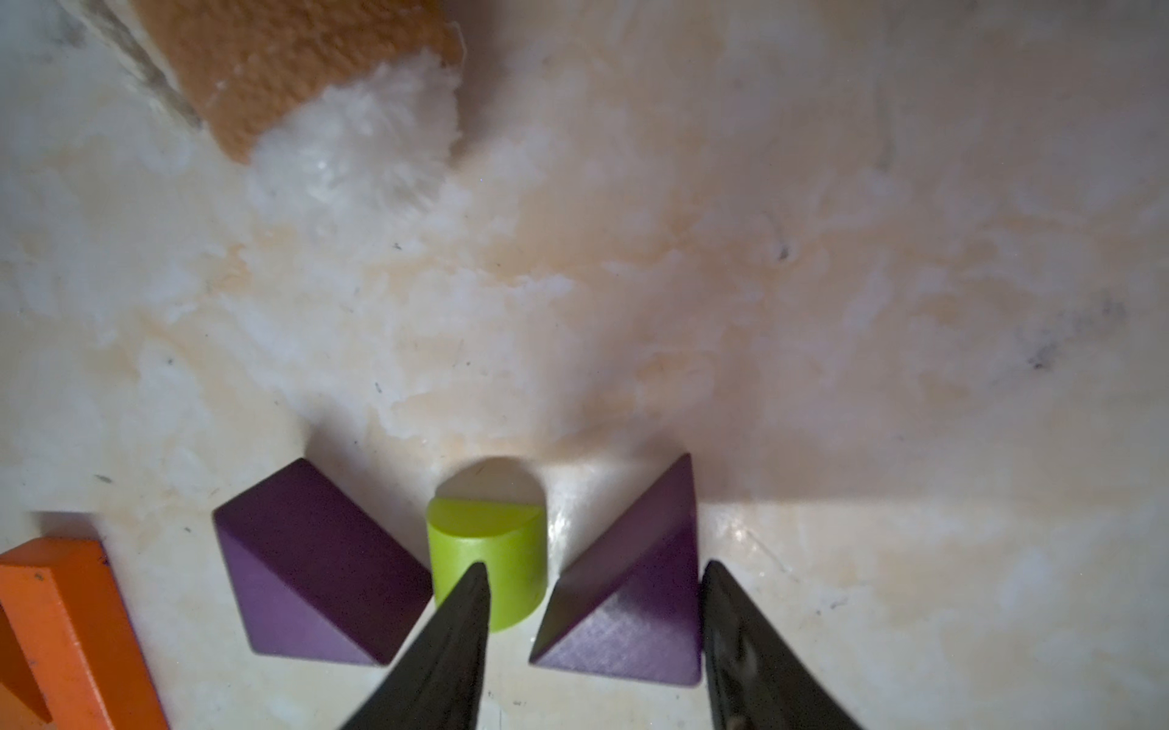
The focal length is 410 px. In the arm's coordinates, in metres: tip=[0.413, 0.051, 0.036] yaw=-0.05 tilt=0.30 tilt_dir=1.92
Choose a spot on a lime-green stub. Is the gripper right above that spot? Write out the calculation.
Lime-green stub: at (497, 533)
Going straight down, the gripper lands at: (589, 586)
Error right in the image ≈ -0.026 m
Error up in the image ≈ 0.005 m
Image right, in the arm's axes = (cos(yaw), sin(yaw)) = (cos(-0.05), sin(-0.05)) = (0.999, -0.050)
Image up, in the arm's axes = (-sin(yaw), cos(yaw)) = (0.050, 0.999)
Move = error right * image right + error up * image up = -0.026 * (0.999, -0.050) + 0.005 * (0.050, 0.999) = (-0.026, 0.006) m
Target = tip + move = (0.413, 0.051) + (-0.026, 0.006) = (0.387, 0.057) m
Length of the move = sqrt((-0.026)^2 + 0.006^2) = 0.027 m
Lined up (within 0.02 m)? 0.027 >= 0.02, so no
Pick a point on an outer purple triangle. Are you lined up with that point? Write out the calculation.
Outer purple triangle: at (330, 586)
Going straight down, the gripper lands at: (589, 586)
Error right in the image ≈ -0.072 m
Error up in the image ≈ -0.011 m
Image right, in the arm's axes = (cos(yaw), sin(yaw)) = (cos(-0.05), sin(-0.05)) = (0.999, -0.050)
Image up, in the arm's axes = (-sin(yaw), cos(yaw)) = (0.050, 0.999)
Move = error right * image right + error up * image up = -0.072 * (0.999, -0.050) + (-0.011) * (0.050, 0.999) = (-0.072, -0.007) m
Target = tip + move = (0.413, 0.051) + (-0.072, -0.007) = (0.341, 0.044) m
Length of the move = sqrt((-0.072)^2 + (-0.007)^2) = 0.072 m
Lined up (within 0.02 m)? 0.072 >= 0.02, so no
